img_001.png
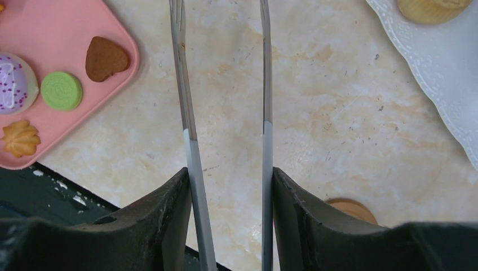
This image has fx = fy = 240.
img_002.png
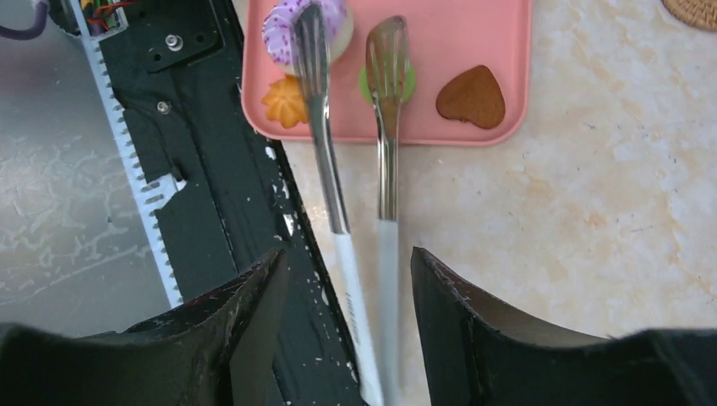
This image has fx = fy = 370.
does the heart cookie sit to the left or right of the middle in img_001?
Left

